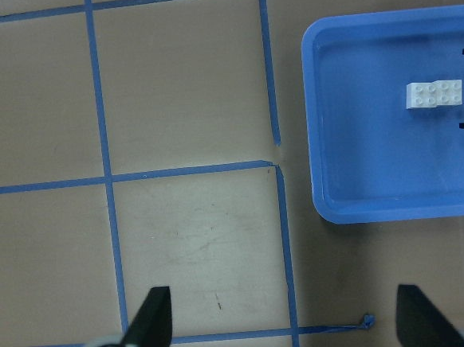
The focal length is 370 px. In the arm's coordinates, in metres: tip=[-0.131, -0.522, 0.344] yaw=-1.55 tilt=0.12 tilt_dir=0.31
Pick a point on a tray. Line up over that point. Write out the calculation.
Tray: at (382, 165)
Where the gripper would land: (277, 198)
Error right in the picture: about 0.143 m
Error up in the picture: about 0.044 m
Picture right, in the arm's axes = (cos(yaw), sin(yaw)) = (cos(-1.55), sin(-1.55)) = (0.021, -1.000)
Picture up, in the arm's axes = (-sin(yaw), cos(yaw)) = (1.000, 0.021)
Move = error right * picture right + error up * picture up = 0.143 * (0.021, -1.000) + 0.044 * (1.000, 0.021) = (0.047, -0.142) m
Goal = tip + move = (-0.131, -0.522) + (0.047, -0.142) = (-0.084, -0.664) m
Length of the move = sqrt(0.047^2 + (-0.142)^2) = 0.150 m
Already lined up (within 0.02 m)? 0.150 >= 0.02, so no
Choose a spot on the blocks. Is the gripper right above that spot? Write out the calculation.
Blocks: at (434, 95)
Where the gripper would land: (277, 198)
Error right in the picture: about 0.205 m
Error up in the picture: about 0.133 m
Picture right, in the arm's axes = (cos(yaw), sin(yaw)) = (cos(-1.55), sin(-1.55)) = (0.021, -1.000)
Picture up, in the arm's axes = (-sin(yaw), cos(yaw)) = (1.000, 0.021)
Move = error right * picture right + error up * picture up = 0.205 * (0.021, -1.000) + 0.133 * (1.000, 0.021) = (0.137, -0.202) m
Goal = tip + move = (-0.131, -0.522) + (0.137, -0.202) = (0.006, -0.724) m
Length of the move = sqrt(0.137^2 + (-0.202)^2) = 0.244 m
Lined up (within 0.02 m)? 0.244 >= 0.02, so no
